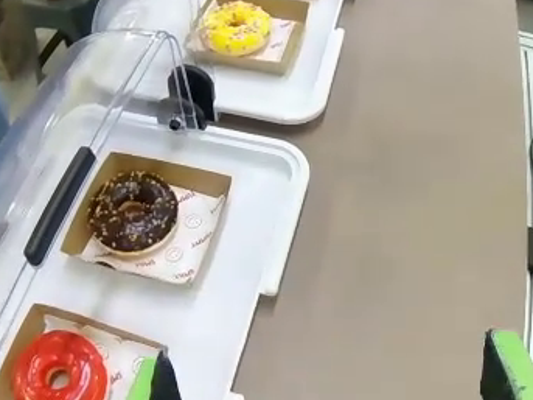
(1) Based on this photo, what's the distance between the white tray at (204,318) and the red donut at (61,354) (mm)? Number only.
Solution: 138
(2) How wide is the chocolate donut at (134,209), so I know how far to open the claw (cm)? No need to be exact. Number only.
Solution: 9
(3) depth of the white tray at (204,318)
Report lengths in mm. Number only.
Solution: 521
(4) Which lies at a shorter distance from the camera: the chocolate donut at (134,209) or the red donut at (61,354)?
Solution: red donut
